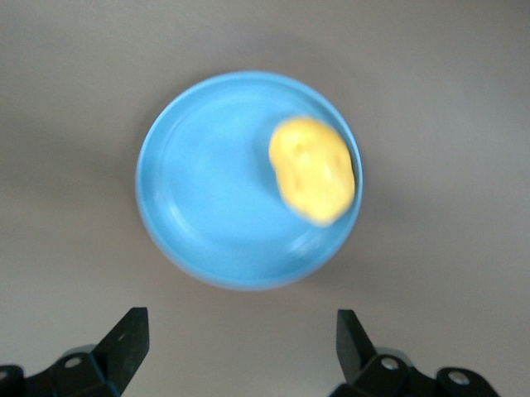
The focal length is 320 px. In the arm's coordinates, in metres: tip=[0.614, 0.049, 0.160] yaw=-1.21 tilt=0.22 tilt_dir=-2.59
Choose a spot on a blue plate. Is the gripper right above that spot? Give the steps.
Blue plate: pixel (214, 211)
Spot straight below the gripper: (246, 210)
Offset right in the picture: about -0.031 m
Offset up in the picture: about 0.000 m
Picture right, in the arm's axes = (cos(yaw), sin(yaw)) = (cos(-1.21), sin(-1.21)) = (0.353, -0.936)
Picture up, in the arm's axes = (-sin(yaw), cos(yaw)) = (0.936, 0.353)
Move = offset right * picture right + offset up * picture up = -0.031 * (0.353, -0.936) + 0.000 * (0.936, 0.353) = (-0.011, 0.029) m
New position = tip + move = (0.614, 0.049) + (-0.011, 0.029) = (0.603, 0.078) m
Length of the move = sqrt((-0.011)^2 + 0.029^2) = 0.031 m
Lined up (within 0.02 m)? 0.031 >= 0.02, so no
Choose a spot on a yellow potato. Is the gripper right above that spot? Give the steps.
Yellow potato: pixel (310, 157)
Spot straight below the gripper: (246, 210)
Offset right in the picture: about 0.051 m
Offset up in the picture: about 0.059 m
Picture right, in the arm's axes = (cos(yaw), sin(yaw)) = (cos(-1.21), sin(-1.21)) = (0.353, -0.936)
Picture up, in the arm's axes = (-sin(yaw), cos(yaw)) = (0.936, 0.353)
Move = offset right * picture right + offset up * picture up = 0.051 * (0.353, -0.936) + 0.059 * (0.936, 0.353) = (0.073, -0.027) m
New position = tip + move = (0.614, 0.049) + (0.073, -0.027) = (0.687, 0.022) m
Length of the move = sqrt(0.073^2 + (-0.027)^2) = 0.078 m
Lined up (within 0.02 m)? 0.078 >= 0.02, so no
